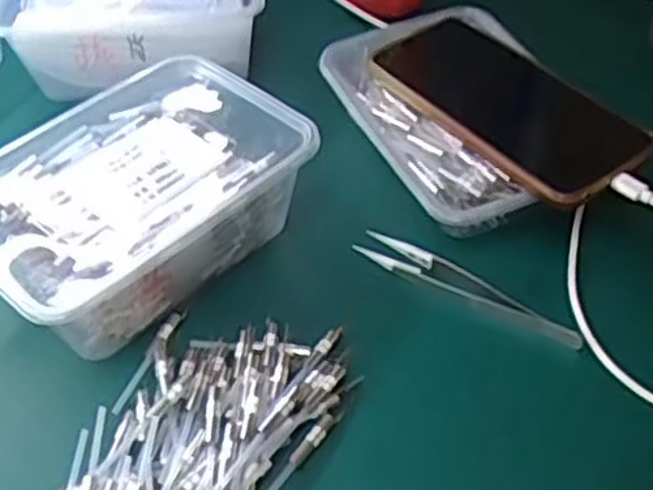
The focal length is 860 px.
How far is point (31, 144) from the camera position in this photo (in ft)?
1.477

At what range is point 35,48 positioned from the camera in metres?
0.540

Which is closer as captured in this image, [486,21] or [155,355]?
[155,355]

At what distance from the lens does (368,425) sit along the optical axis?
40.0cm

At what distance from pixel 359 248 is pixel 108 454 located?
0.171 metres

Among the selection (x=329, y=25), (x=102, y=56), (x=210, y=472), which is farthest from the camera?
(x=329, y=25)

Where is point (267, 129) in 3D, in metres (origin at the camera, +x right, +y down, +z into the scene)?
(-0.031, -0.060, 0.451)

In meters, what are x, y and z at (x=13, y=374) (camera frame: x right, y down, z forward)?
(-0.152, 0.063, 0.421)

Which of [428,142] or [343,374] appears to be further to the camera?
[428,142]

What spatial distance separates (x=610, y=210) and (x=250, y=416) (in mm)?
211

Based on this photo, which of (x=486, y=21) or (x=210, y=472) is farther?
(x=486, y=21)

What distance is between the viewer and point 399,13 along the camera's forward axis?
0.621 metres

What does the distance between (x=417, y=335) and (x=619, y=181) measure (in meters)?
0.129

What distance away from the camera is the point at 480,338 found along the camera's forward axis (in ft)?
1.405

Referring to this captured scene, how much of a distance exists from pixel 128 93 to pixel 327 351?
0.599ft

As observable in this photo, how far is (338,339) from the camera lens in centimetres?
42.2

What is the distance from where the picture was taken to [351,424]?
0.397m

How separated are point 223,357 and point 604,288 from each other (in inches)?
7.84

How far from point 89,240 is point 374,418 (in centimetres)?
15.7

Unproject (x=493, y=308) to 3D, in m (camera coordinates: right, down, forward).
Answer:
(0.083, 0.031, 0.430)

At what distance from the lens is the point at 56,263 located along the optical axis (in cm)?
40.1

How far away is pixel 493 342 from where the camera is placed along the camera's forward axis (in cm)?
42.7

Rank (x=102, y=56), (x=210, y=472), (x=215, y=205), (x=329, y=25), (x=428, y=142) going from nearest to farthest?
(x=210, y=472)
(x=215, y=205)
(x=428, y=142)
(x=102, y=56)
(x=329, y=25)
